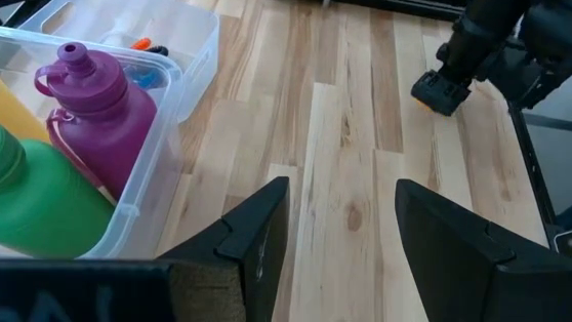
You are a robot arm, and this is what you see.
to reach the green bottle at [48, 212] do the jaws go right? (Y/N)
N
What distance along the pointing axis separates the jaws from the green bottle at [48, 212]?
about 10.3cm
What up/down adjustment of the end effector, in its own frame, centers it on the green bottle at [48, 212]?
down: 7.2cm
